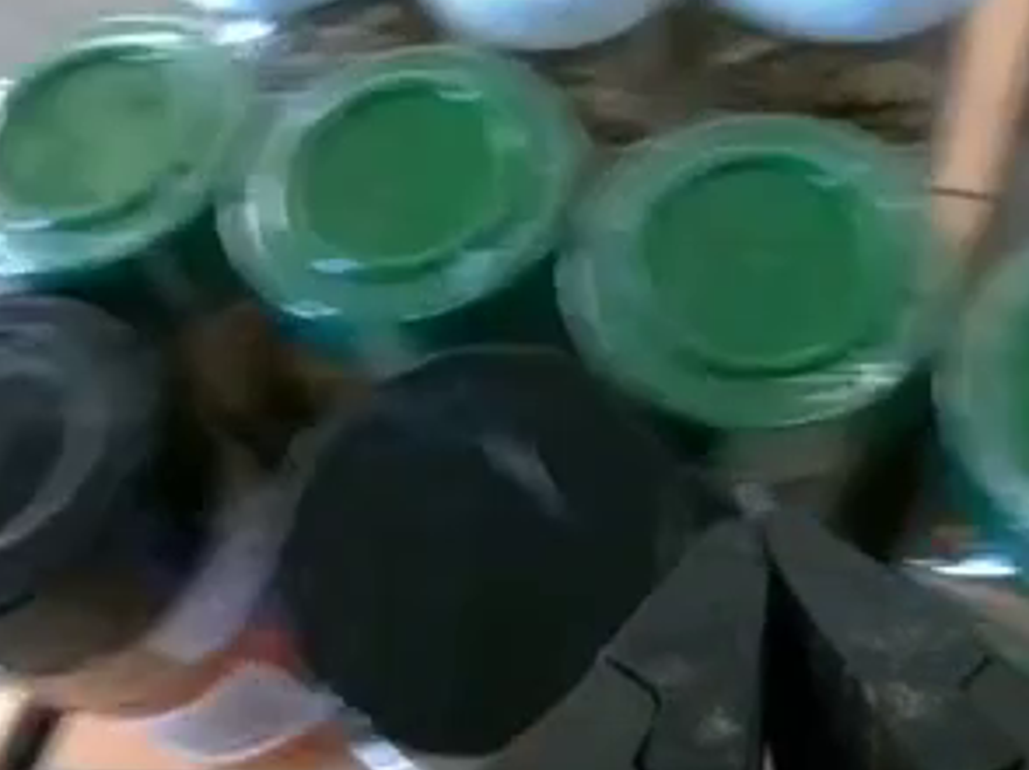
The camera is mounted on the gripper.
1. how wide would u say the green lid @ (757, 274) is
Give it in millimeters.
45 millimeters.
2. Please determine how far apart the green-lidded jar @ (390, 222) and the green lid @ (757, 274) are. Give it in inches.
1.8 inches.
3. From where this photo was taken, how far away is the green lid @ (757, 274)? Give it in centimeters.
13.0 centimeters.
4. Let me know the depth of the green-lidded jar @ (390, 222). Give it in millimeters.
137 millimeters.
